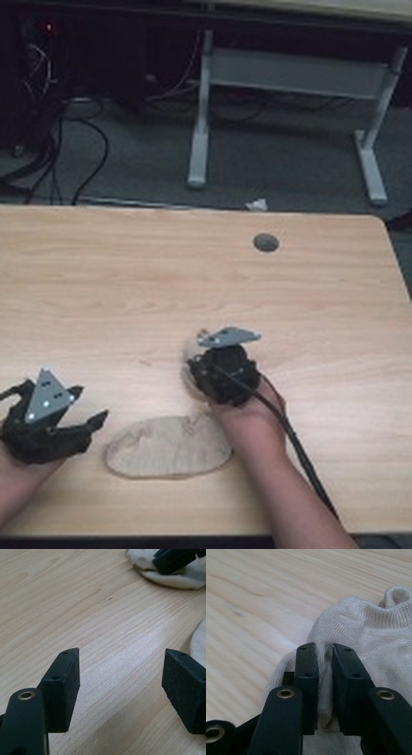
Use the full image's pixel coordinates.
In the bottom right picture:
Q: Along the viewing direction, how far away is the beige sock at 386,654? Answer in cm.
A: 10.4 cm
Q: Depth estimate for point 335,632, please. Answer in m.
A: 0.111 m
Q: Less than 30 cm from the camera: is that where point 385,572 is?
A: Yep
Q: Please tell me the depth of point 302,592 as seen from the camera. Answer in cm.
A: 15.0 cm
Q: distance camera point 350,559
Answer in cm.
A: 16.5 cm
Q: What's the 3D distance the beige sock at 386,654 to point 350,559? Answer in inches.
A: 3.8 in
